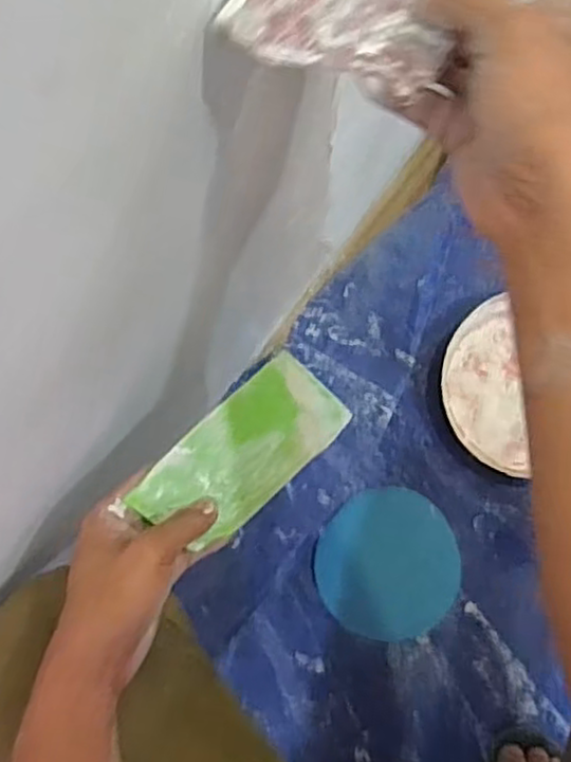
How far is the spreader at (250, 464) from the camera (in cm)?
54.1
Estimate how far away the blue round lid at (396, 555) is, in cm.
79.1
